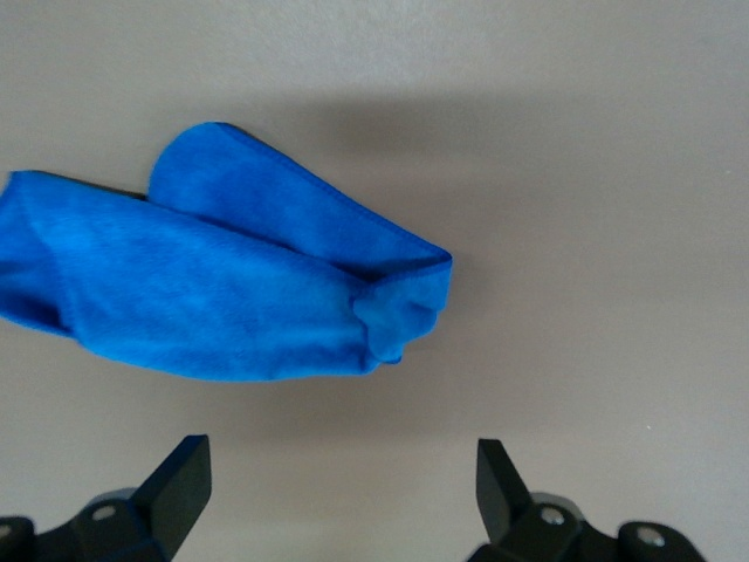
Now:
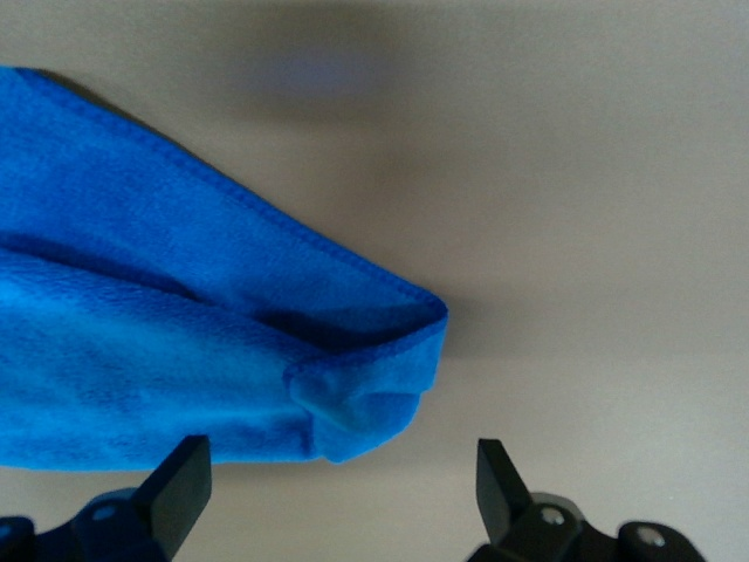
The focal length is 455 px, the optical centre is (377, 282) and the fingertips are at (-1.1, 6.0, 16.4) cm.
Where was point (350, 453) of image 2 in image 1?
[392, 344]
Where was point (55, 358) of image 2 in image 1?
[213, 290]
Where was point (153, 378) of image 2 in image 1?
[268, 306]
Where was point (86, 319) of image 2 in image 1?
[235, 261]
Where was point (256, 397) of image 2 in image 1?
[330, 320]
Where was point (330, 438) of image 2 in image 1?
[378, 337]
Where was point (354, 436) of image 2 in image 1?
[394, 332]
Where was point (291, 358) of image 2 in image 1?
[354, 288]
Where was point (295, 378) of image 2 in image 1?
[356, 299]
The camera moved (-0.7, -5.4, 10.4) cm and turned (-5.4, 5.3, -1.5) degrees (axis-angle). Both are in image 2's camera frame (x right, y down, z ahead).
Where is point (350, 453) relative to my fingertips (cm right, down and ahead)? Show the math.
Same point in image 1: (392, 344)
Lens distortion: small
Without the rotation = (392, 344) rotated by (5.4, -5.3, 1.5) degrees = (349, 301)
Shift in y = 301 − 453 = -152 px
Pixels from centre = 301 − 282 = 19 px
Depth = (focal length × move down − pixels from centre × move ahead) / shift = (455 × (-5.4) − 19 × 10.4) / (-152) = (-2457 − 197.6) / (-152) = -2654.6 / (-152) = 17.5 cm
Right of the camera = (x − centre x) × depth / focal length = (350 − 377) × 17.5 / 455 = -1.0 cm
Down from the camera = (y − centre y) × depth / focal length = (453 − 282) × 17.5 / 455 = 6.6 cm
Offset = (right, down, depth) − fingertips = (-1.0, 6.6, 17.5) − (-1.1, 6.0, 16.4) = (0.1, 0.6, 1.1) cm
Between the fingers? maybe
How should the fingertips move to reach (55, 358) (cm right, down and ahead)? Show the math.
Same point in image 1: (213, 290)
Lens distortion: small
Without the rotation = (213, 290) rotated by (5.4, -5.3, 1.5) degrees = (163, 241)
Shift in y = 241 − 358 = -117 px
Pixels from centre = 241 − 282 = -41 px
Depth = (focal length × move down − pixels from centre × move ahead) / shift = (455 × (-5.4) − (-41) × 10.4) / (-117) = (-2457 − (-426.4)) / (-117) = -2030.6 / (-117) = 17.4 cm
Right of the camera ≈ -12.5 cm
Down from the camera ≈ 2.9 cm
Offset = (right, down, depth) − fingertips = (-12.5, 2.9, 17.4) − (-1.1, 6.0, 16.4) = (-11.4, -3.1, 1.0) cm
Between the fingers? no
